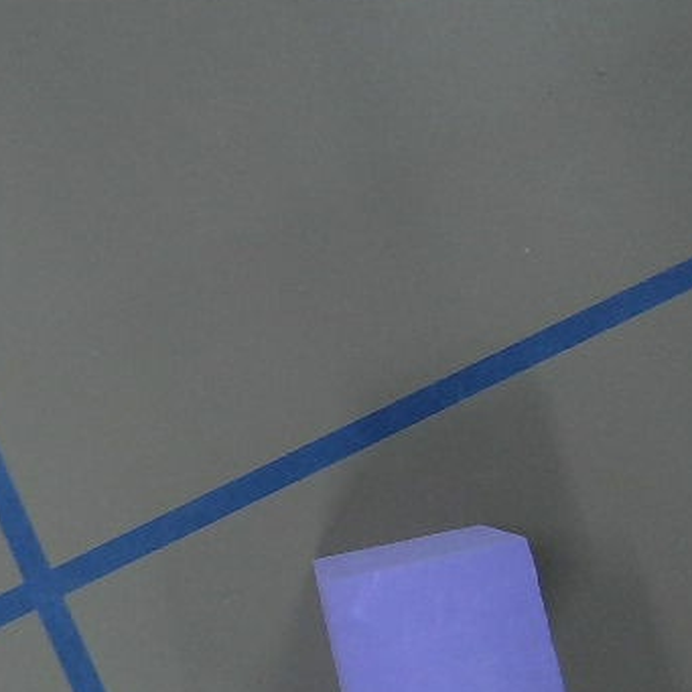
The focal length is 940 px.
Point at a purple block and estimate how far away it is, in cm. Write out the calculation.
Pixel: (439, 632)
Opposite edges: (339, 681), (548, 632)
Apparent size = √((548 - 339)² + (681 - 632)²) = 215 px
True size ≈ 5.2 cm
Distance = focal length × true size / apparent size = 940 × 5.2 / 215 = 22.7 cm
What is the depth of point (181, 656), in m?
0.293
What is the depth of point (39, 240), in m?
0.303
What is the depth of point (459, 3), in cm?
31.5
